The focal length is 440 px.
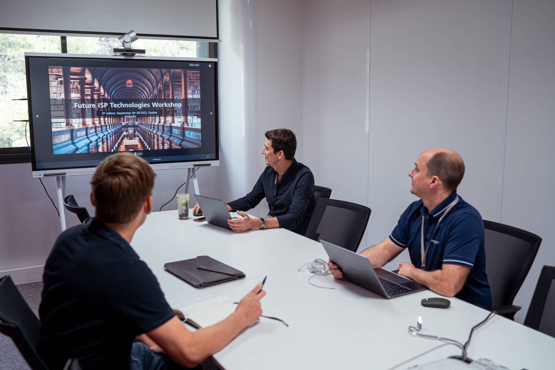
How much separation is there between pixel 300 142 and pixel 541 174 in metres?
2.55

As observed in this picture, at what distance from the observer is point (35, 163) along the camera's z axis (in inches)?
152

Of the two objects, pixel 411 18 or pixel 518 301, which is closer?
pixel 518 301

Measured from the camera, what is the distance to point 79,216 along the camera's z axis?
3.12 m

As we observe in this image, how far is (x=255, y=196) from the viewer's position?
140 inches

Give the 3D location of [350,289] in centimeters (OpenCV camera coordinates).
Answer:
(30, 43, 181)

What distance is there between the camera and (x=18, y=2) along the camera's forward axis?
3.91 meters

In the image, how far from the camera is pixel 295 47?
4.73 m

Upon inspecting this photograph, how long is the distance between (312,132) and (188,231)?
7.62ft

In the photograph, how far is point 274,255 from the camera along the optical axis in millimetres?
2275

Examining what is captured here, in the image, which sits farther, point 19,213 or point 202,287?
point 19,213

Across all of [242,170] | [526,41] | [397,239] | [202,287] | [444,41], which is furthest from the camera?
[242,170]

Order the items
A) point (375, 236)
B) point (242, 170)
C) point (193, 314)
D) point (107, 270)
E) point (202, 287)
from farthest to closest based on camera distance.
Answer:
1. point (242, 170)
2. point (375, 236)
3. point (202, 287)
4. point (193, 314)
5. point (107, 270)

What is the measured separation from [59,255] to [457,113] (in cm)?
287

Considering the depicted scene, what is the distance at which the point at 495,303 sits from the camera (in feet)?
6.50

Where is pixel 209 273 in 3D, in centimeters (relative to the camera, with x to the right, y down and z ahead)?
(-30, 39, 194)

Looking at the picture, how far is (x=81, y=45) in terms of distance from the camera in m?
4.40

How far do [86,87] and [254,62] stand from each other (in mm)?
1639

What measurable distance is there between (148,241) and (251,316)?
49.9 inches

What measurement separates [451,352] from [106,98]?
3700 millimetres

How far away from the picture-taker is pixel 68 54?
3.84 m

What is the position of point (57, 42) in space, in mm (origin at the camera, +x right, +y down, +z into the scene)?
(-2151, -1395, 4270)
